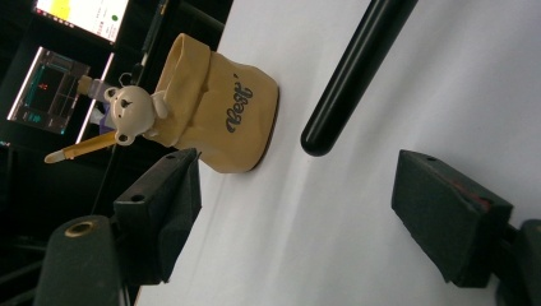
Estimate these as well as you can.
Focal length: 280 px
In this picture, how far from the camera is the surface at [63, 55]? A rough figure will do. 130 centimeters.
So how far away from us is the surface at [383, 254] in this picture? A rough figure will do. 11 centimeters.
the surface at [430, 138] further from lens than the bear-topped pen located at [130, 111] No.
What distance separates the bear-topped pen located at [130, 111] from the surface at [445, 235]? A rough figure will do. 16 centimeters.
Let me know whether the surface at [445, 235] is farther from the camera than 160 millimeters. No.
